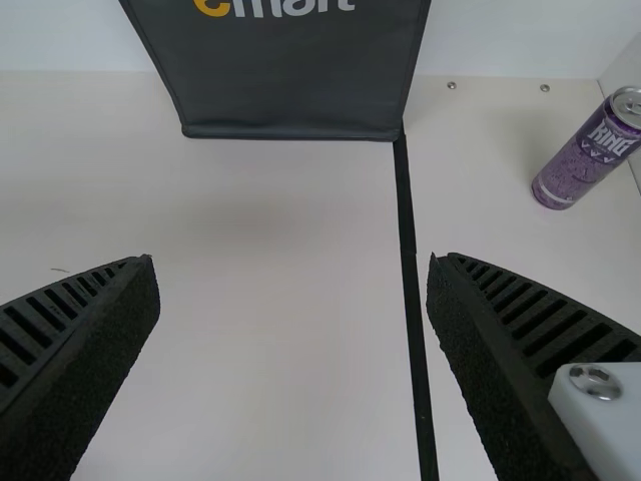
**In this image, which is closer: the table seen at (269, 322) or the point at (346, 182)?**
table seen at (269, 322)

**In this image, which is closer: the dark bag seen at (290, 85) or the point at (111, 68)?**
dark bag seen at (290, 85)

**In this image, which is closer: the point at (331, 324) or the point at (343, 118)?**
point at (331, 324)

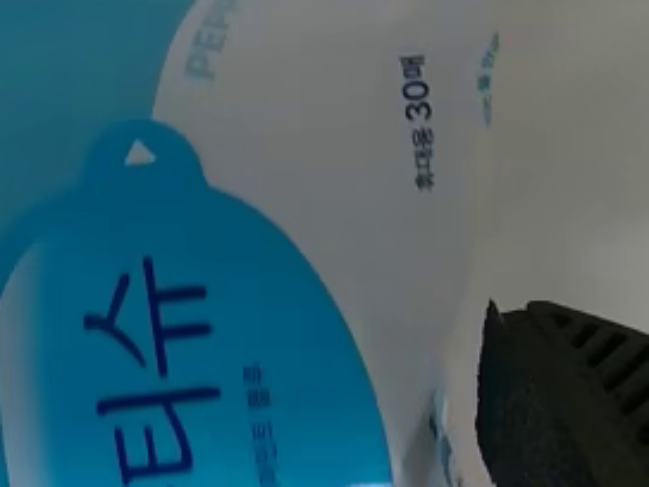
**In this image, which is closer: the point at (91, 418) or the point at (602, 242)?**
point at (91, 418)

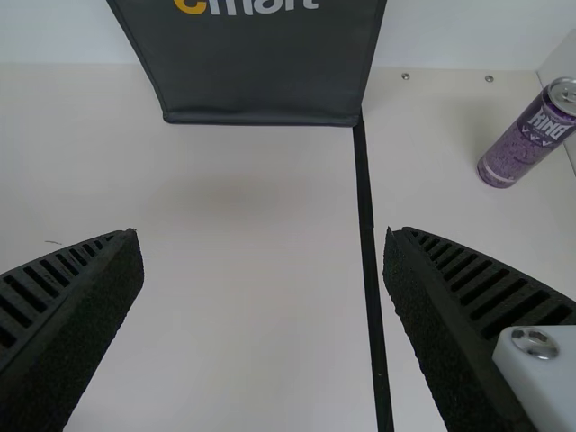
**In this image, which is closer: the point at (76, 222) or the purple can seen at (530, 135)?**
purple can seen at (530, 135)

